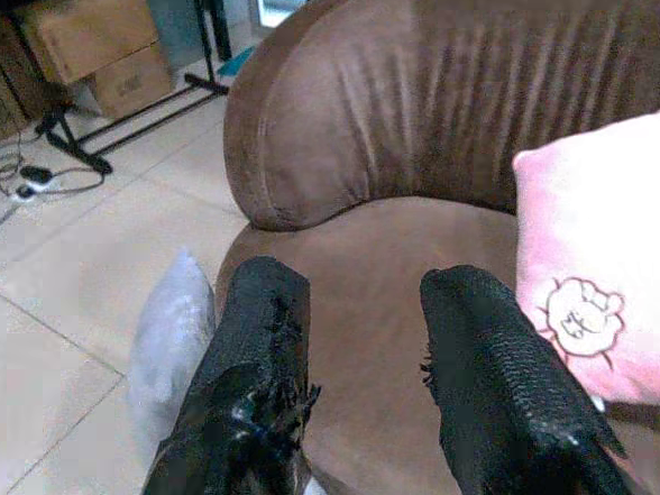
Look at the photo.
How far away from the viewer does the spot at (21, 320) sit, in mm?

1148 millimeters

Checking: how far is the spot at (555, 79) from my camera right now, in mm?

683 millimeters

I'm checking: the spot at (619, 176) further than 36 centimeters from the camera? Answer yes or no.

Yes

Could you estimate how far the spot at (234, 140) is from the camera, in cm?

68.9 centimeters

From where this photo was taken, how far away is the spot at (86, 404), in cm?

98.3 centimeters

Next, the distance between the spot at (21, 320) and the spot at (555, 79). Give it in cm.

128.5 centimeters

